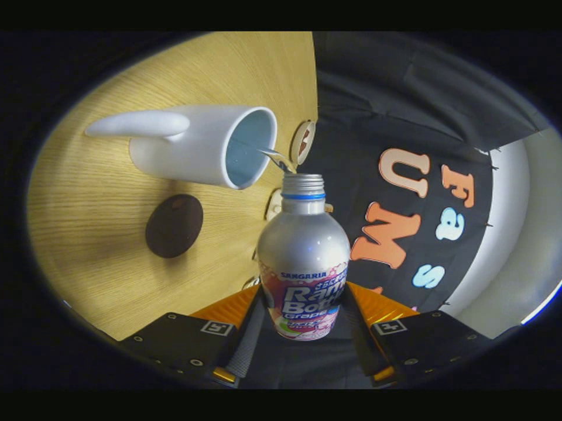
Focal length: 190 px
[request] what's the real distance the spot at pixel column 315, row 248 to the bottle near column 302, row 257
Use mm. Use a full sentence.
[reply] The distance separating the spot at pixel column 315, row 248 and the bottle near column 302, row 257 is roughly 10 millimetres.
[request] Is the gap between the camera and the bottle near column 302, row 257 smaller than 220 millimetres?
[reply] Yep.
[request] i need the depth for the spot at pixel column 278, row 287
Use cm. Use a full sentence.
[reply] The depth of the spot at pixel column 278, row 287 is 11.4 centimetres.
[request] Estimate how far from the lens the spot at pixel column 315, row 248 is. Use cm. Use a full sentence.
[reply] The camera sees the spot at pixel column 315, row 248 at a depth of 10.5 centimetres.
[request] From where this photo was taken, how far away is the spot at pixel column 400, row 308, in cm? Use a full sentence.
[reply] The spot at pixel column 400, row 308 lies at roughly 8.2 centimetres from the camera.
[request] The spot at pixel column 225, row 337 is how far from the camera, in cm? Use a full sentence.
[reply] From the lens, the spot at pixel column 225, row 337 is about 6.2 centimetres away.
